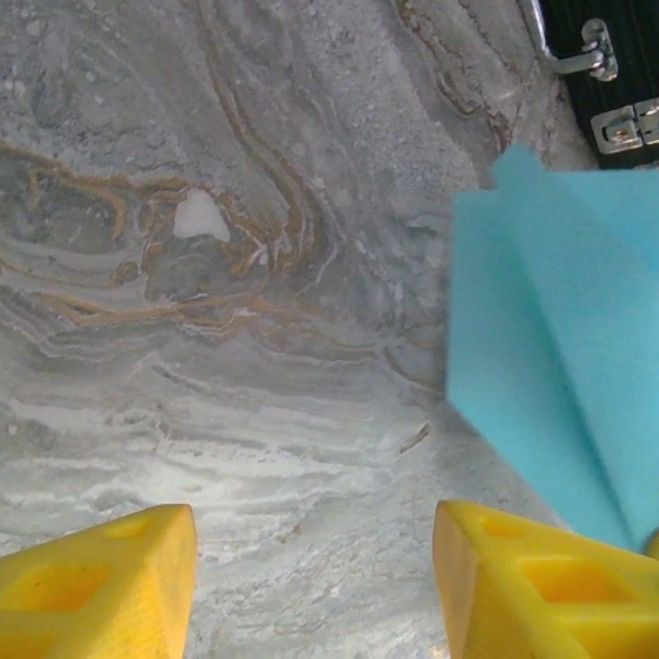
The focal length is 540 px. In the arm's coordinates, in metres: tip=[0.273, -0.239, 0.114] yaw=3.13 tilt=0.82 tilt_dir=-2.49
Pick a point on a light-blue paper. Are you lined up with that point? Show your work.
Light-blue paper: at (570, 350)
Going straight down, the gripper lands at: (110, 446)
Offset right in the image ~ 0.168 m
Offset up in the image ~ 0.028 m
Image right, in the arm's axes = (cos(yaw), sin(yaw)) = (cos(3.13), sin(3.13)) = (-1.000, 0.012)
Image up, in the arm's axes = (-sin(yaw), cos(yaw)) = (-0.012, -1.000)
Move = offset right * image right + offset up * image up = 0.168 * (-1.000, 0.012) + 0.028 * (-0.012, -1.000) = (-0.168, -0.026) m
New position = tip + move = (0.273, -0.239) + (-0.168, -0.026) = (0.105, -0.265) m
Length of the move = sqrt((-0.168)**2 + (-0.026)**2) = 0.170 m
Lined up (within 0.02 m)? 0.170 >= 0.02, so no
